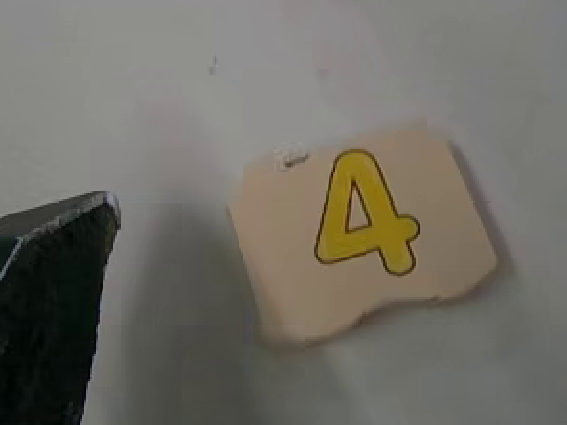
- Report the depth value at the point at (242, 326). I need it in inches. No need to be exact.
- ~4 inches
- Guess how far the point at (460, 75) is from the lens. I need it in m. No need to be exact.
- ~0.12 metres
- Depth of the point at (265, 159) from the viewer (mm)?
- ~118 millimetres
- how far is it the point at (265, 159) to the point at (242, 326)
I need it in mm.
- ~27 millimetres
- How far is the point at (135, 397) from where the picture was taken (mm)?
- ~103 millimetres
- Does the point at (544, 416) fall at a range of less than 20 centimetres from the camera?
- yes
